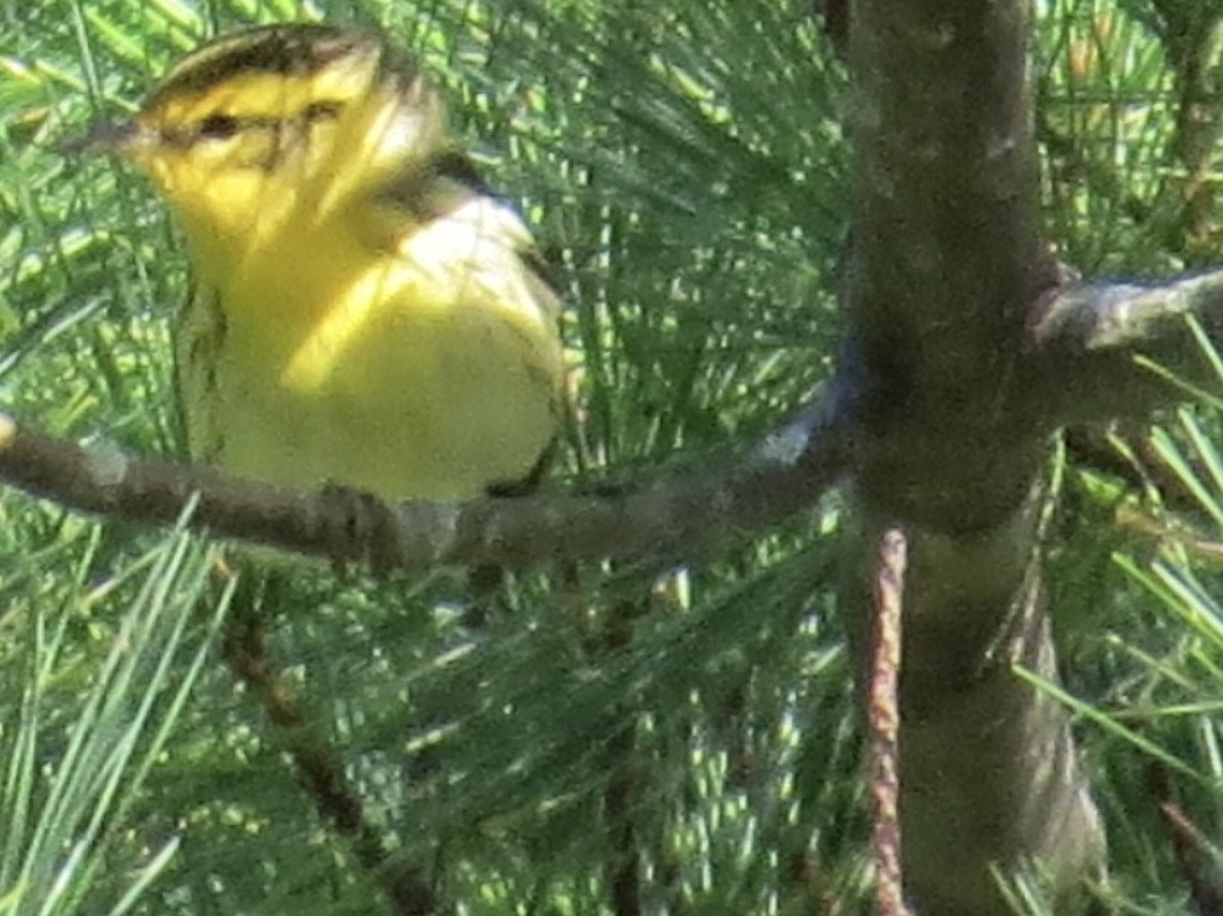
What does the yellow bird seen at column 345, row 271 measure across, in m?

0.042 meters

